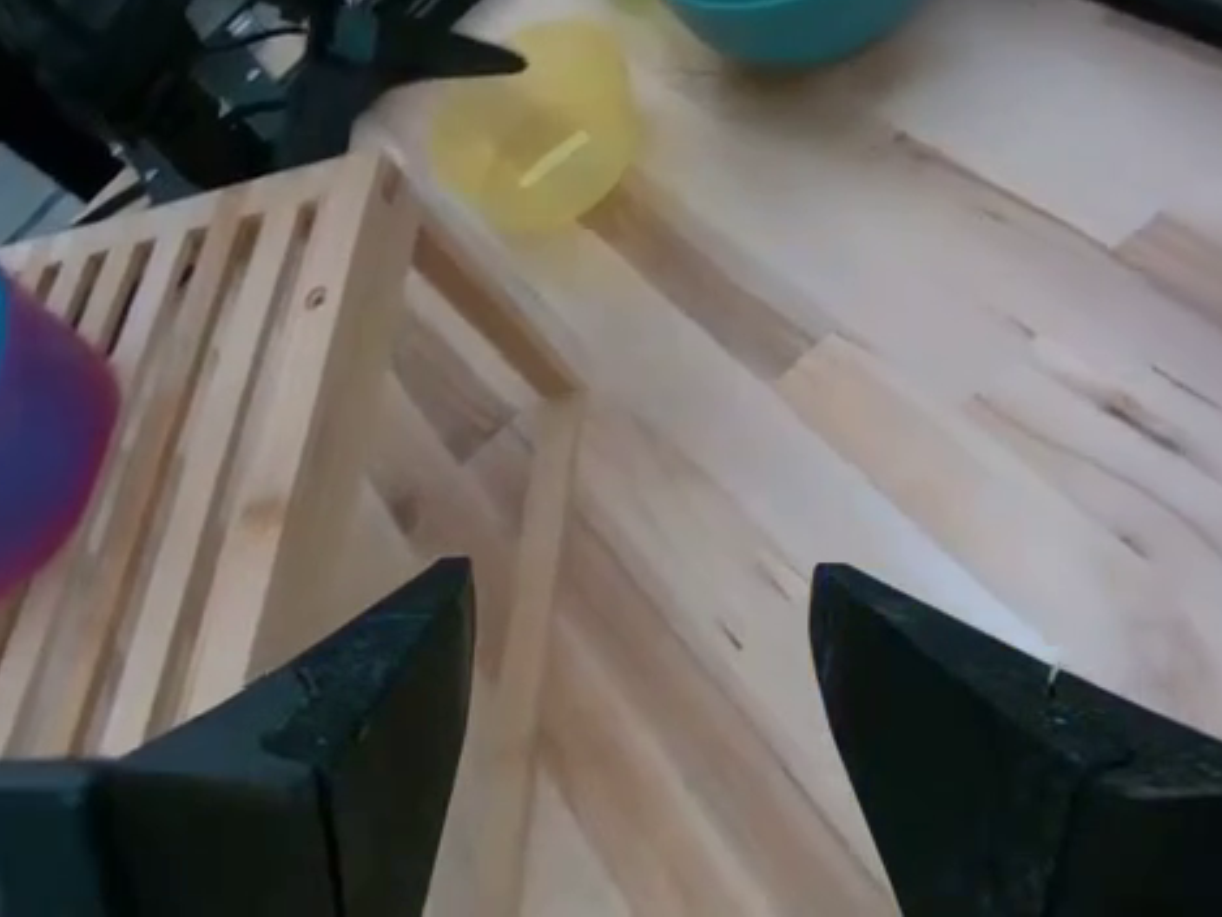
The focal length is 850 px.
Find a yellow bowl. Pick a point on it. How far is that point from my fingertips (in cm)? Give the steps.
Where the fingertips would meet: at (650, 599), depth ≈ 10.9 cm
Yellow bowl: at (538, 131), depth ≈ 50.5 cm
Ahead = object depth − fingertip depth = 50.5 − 10.9 = 39.6 cm
Right of the fingertips ≈ -2.8 cm
Down from the fingertips ≈ -21.2 cm
Total distance = √(ahead² + right² + down²) = √(39.6² + (-2.8)² + (-21.2)²) = 45.0 cm
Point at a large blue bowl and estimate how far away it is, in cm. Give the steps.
Pixel: (780, 22)
Edges: (683, 23), (900, 23)
Size in the image = 900 − 683 = 217 px
Physical size ≈ 10.2 cm
Distance from the camera = focal length × physical size ÷ size in the image = 850 × 10.2 ÷ 217 = 40.0 cm
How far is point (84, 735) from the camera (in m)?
0.232
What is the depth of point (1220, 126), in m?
0.340
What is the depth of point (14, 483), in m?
0.239
